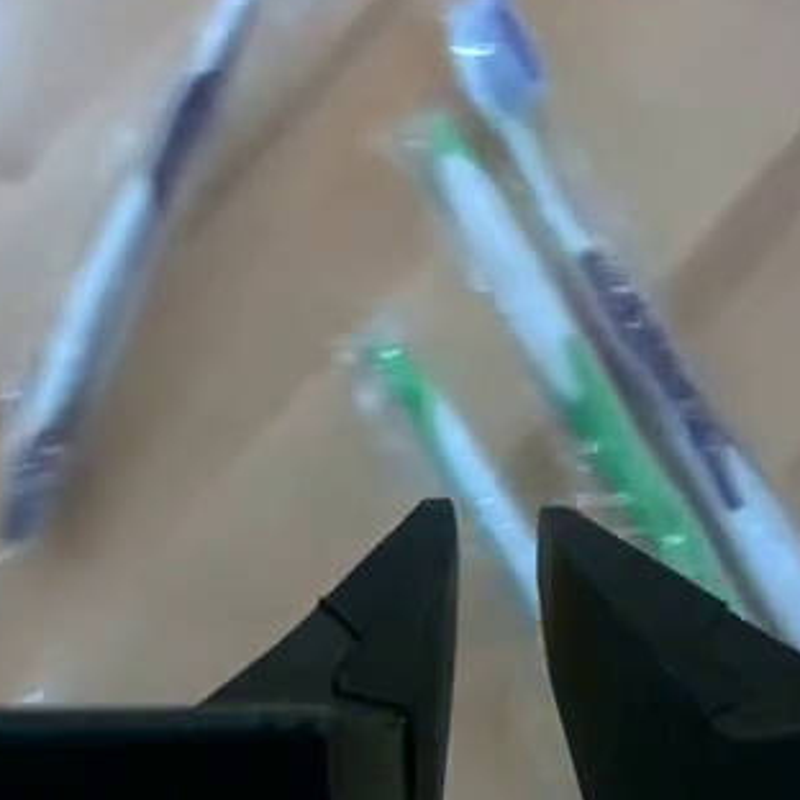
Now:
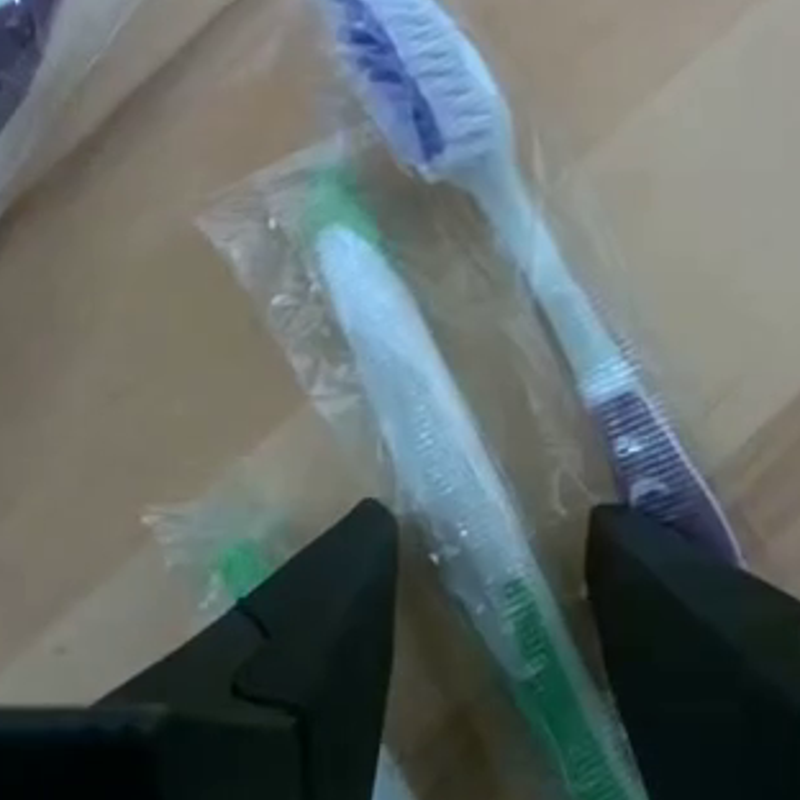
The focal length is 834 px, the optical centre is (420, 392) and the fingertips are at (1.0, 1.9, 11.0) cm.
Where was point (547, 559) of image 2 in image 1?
[585, 331]
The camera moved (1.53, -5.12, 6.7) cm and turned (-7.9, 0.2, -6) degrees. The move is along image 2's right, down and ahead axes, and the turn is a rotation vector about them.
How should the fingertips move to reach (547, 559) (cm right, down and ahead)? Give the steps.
In image 1: (585, 331)
Lens distortion: small
With the camera's turn undone = (585, 331) rotated by (7.9, -0.2, 6) degrees = (597, 232)
Shift in y = 232 - 559 = -327 px
Pixels from centre = 232 - 392 = -160 px
Depth = (focal length · move down - pixels from centre · move ahead) / shift = (834 · (-5.12) - (-160) · 6.7) / (-327) = (-4270.08 - (-1072)) / (-327) = -3198.08 / (-327) = 9.8 cm
Right of the camera = (x - centre x) · depth / focal length = (547 - 420) · 9.8 / 834 = 1.5 cm
Down from the camera = (y - centre y) · depth / focal length = (559 - 392) · 9.8 / 834 = 2.0 cm
From the fingertips = (right, down, depth) - fingertips = (1.5, 2.0, 9.8) - (1.0, 1.9, 11.0) = (0.5, 0.1, -1.2) cm
If I closed now, would that point be between the fingertips? yes
